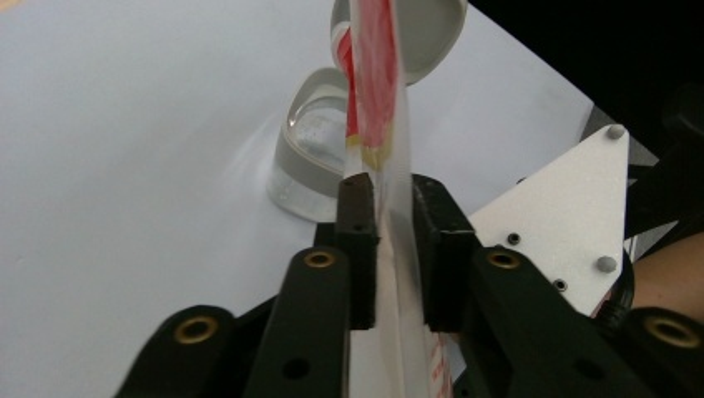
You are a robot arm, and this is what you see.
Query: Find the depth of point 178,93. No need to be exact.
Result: Approx. 31 cm.
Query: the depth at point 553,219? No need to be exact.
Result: Approx. 15 cm.
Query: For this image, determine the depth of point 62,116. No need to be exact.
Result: Approx. 28 cm.
